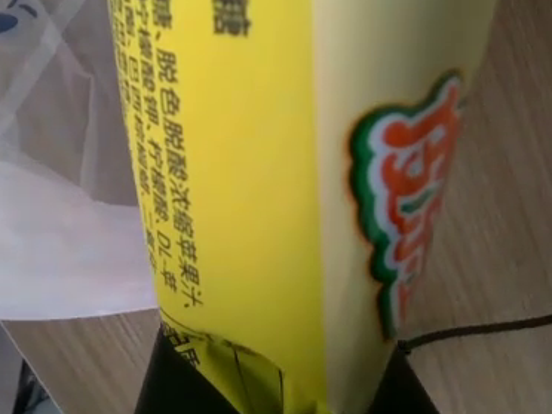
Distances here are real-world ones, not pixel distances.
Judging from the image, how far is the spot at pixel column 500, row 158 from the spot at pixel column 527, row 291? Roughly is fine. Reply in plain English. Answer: Straight line: 82 mm.
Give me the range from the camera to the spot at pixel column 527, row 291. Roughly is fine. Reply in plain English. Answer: It's about 303 mm away.
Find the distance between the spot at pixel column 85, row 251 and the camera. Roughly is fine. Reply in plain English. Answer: I'd say 189 mm.
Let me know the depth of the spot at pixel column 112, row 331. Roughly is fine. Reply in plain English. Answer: It's about 264 mm away.
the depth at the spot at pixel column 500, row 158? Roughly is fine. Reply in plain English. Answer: It's roughly 282 mm from the lens.
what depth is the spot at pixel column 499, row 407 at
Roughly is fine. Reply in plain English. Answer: Estimated at 320 mm.
